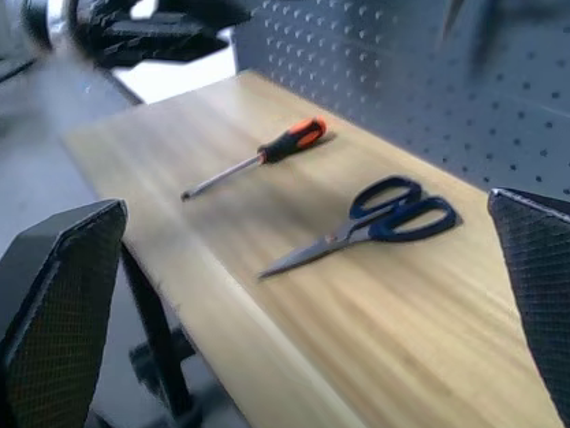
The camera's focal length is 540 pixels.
(1) Assess if point [380, 387] is at a larger distance from the camera than point [350, 312].
Solution: No
(2) Tell me the distance from the camera to point [356, 105]. Measure in meters. A rough figure will do. Reply in plain English.
Solution: The camera is 0.61 meters from point [356, 105].
(3) Work out how far point [380, 319] is from the camera's viewpoint. Measure in meters. A rough figure will do. Reply in plain English.
Solution: Its depth is about 0.39 meters.
(4) From where this photo was taken, how far away is point [194, 394]? Measure in meters. A rough figure will do. Reply in plain English.
Solution: The depth is 1.06 meters.
